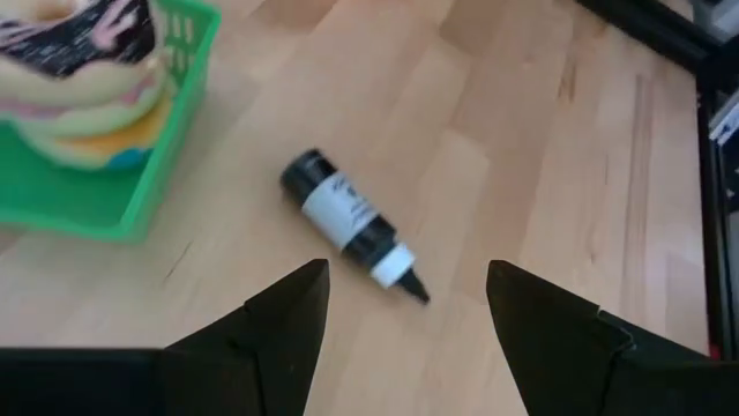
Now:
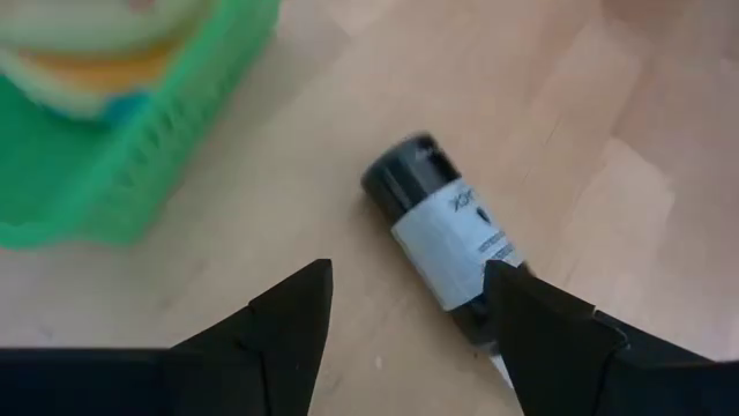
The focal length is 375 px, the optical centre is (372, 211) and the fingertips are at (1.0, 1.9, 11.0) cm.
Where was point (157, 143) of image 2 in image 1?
[159, 176]
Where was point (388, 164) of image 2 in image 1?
[293, 169]
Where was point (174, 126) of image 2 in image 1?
[164, 163]
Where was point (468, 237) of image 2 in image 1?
[342, 206]
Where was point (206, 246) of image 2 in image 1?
[189, 234]
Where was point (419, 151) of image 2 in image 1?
[310, 160]
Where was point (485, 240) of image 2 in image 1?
[353, 206]
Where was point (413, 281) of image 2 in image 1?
[319, 238]
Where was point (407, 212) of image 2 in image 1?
[307, 196]
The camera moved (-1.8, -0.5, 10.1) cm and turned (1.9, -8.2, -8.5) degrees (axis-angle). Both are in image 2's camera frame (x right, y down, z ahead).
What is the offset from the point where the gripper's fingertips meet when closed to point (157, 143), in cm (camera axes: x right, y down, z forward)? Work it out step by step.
Match in image 1: (159, 176)
Lens distortion: small
Without the rotation = (159, 176) rotated by (-1.9, 8.2, 8.5) degrees = (231, 165)
Disparity in x = 231 - 157 = 74 px
Pixels from centre = 231 - 372 = -141 px
Depth = (focal length * move right - pixels from centre * move ahead) / disparity = (375 * (-1.8) - (-141) * 10.1) / 74 = (-675 - (-1424.1)) / 74 = 749.1 / 74 = 10.1 cm
Right of the camera = (x - centre x) * depth / focal length = (157 - 372) * 10.1 / 375 = -5.8 cm
Down from the camera = (y - centre y) * depth / focal length = (143 - 211) * 10.1 / 375 = -1.8 cm
Offset = (right, down, depth) - fingertips = (-5.8, -1.8, 10.1) - (1.0, 1.9, 11.0) = (-6.8, -3.7, -0.9) cm
Between the fingers? no
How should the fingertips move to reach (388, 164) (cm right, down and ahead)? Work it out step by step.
Match in image 1: (293, 169)
Lens distortion: small
Without the rotation = (293, 169) rotated by (-1.9, 8.2, 8.5) degrees = (354, 175)
Disparity in x = 354 - 388 = -34 px
Pixels from centre = 354 - 372 = -18 px
Depth = (focal length * move right - pixels from centre * move ahead) / disparity = (375 * (-1.8) - (-18) * 10.1) / (-34) = (-675 - (-181.8)) / (-34) = -493.2 / (-34) = 14.5 cm
Right of the camera = (x - centre x) * depth / focal length = (388 - 372) * 14.5 / 375 = 0.6 cm
Down from the camera = (y - centre y) * depth / focal length = (164 - 211) * 14.5 / 375 = -1.8 cm
Offset = (right, down, depth) - fingertips = (0.6, -1.8, 14.5) - (1.0, 1.9, 11.0) = (-0.4, -3.7, 3.5) cm
Between the fingers? no
